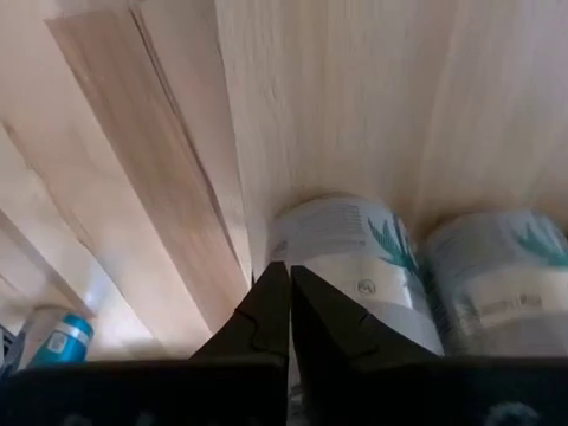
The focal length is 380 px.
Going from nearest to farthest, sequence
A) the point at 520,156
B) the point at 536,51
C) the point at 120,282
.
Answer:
the point at 536,51
the point at 520,156
the point at 120,282

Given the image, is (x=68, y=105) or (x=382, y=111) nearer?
(x=382, y=111)

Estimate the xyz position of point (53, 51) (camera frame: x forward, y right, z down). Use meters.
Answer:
(0.153, -0.096, -0.068)

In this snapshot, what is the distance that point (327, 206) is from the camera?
0.457ft

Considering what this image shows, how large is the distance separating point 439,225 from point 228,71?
0.101 meters

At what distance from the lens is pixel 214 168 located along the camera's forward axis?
19.7 cm

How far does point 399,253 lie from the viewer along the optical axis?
0.131 m

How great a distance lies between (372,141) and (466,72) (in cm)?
3.3

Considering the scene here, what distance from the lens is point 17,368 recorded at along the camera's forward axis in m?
0.259

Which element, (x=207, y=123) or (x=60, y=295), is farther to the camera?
(x=60, y=295)

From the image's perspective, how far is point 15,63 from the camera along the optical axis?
0.514 ft

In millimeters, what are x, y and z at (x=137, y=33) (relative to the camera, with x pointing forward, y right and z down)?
(149, -59, -72)

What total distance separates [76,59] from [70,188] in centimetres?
7.9

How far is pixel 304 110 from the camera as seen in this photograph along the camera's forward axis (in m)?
0.122

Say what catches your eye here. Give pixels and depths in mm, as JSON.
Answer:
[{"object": "tall silver cans", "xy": [355, 278], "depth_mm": 117}]

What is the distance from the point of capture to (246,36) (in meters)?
0.107

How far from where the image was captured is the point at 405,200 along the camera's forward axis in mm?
148

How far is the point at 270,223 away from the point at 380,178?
0.151 feet
